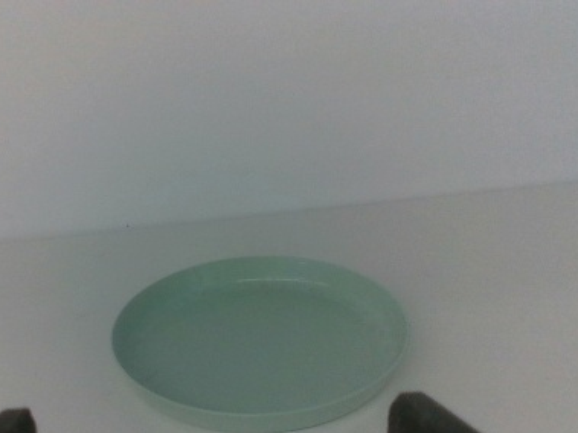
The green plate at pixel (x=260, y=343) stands 2 cm high.
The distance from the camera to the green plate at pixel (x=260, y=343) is 46 cm.
